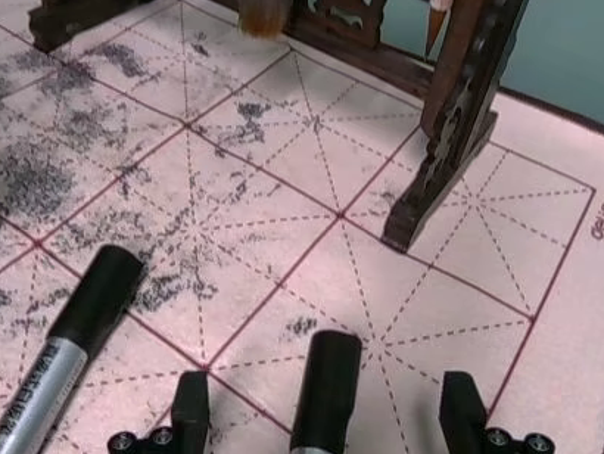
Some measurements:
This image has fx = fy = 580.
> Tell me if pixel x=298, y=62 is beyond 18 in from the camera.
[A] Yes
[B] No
B
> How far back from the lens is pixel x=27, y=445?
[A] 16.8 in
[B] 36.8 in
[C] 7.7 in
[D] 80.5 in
C
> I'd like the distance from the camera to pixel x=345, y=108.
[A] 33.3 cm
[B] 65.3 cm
A
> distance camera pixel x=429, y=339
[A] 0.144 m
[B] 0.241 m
B
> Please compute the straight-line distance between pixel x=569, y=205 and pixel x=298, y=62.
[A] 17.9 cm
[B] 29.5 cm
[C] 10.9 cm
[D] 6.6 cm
A
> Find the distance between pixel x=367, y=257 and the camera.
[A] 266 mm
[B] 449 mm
A
